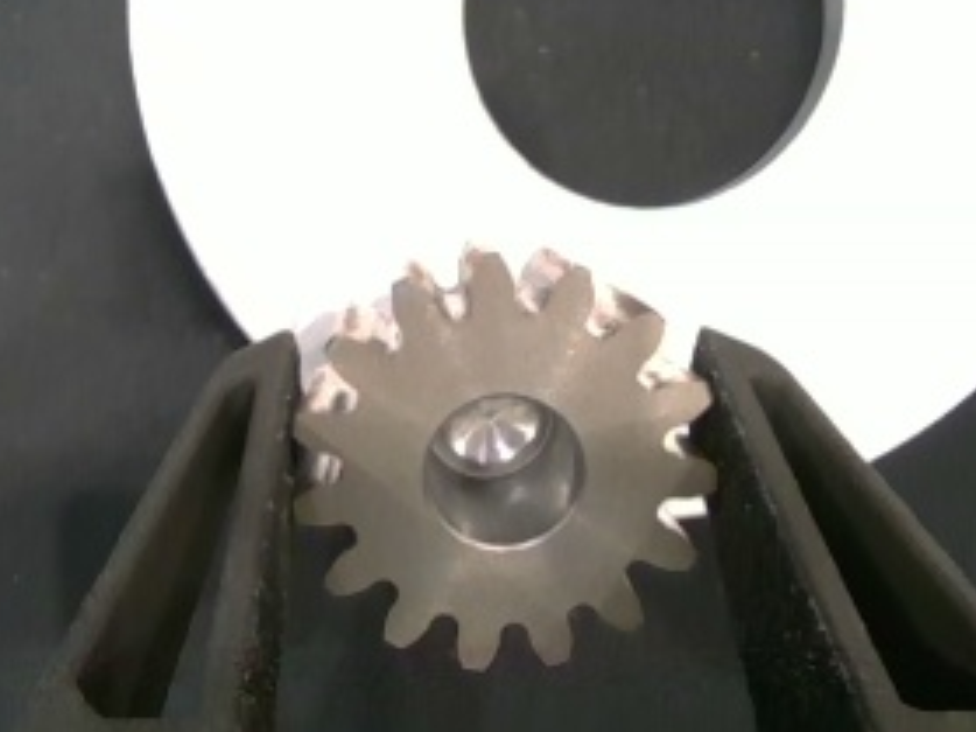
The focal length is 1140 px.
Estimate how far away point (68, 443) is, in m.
0.169
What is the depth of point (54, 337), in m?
0.166
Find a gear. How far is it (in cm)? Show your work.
Position in the image: (491, 418)
Edges: (313, 460), (701, 460)
Size in pixels = 701 - 313 = 388 px
Real size ~ 3.8 cm
Depth = focal length * real size / size in pixels = 1140 * 3.8 / 388 = 11.2 cm
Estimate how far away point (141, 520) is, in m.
0.094
